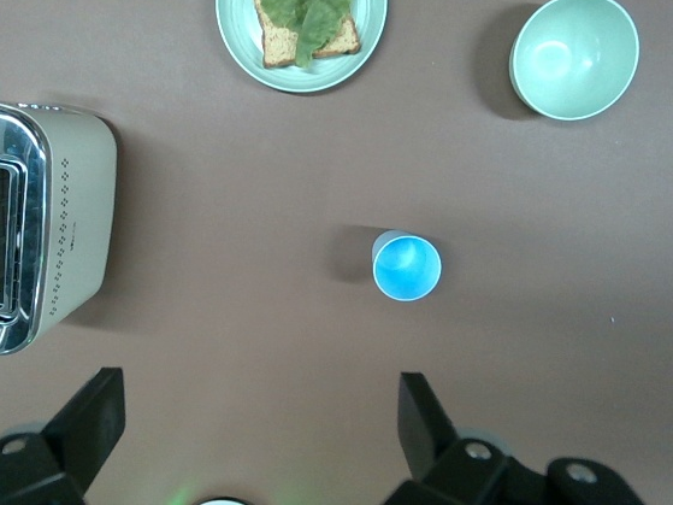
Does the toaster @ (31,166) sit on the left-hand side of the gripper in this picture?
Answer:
Yes.
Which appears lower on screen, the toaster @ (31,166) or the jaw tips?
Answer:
The jaw tips.
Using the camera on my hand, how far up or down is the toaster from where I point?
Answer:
8.9 cm up.
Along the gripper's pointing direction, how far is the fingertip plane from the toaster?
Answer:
About 27.7 cm.
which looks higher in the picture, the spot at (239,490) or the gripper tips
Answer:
The gripper tips.
